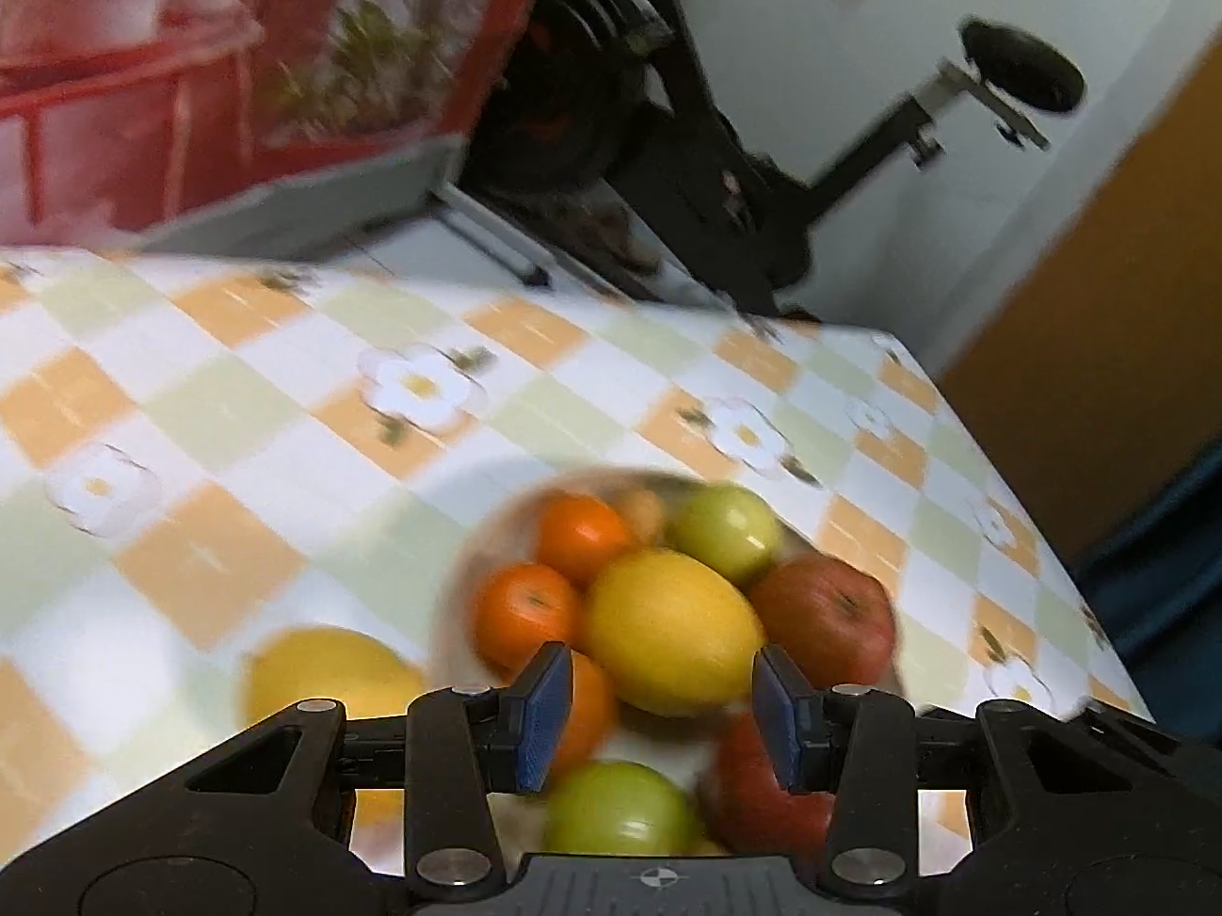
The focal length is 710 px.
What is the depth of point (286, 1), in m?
0.586
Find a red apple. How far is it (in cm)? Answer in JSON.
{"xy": [818, 606], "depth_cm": 25.0}
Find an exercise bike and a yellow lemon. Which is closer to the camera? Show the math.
Exercise bike: pixel (572, 118), depth ≈ 111.9 cm
Yellow lemon: pixel (672, 632), depth ≈ 22.0 cm
Compare the depths: 22.0 < 111.9
Closer: yellow lemon
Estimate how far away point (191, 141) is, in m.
0.615
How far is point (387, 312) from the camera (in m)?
0.336
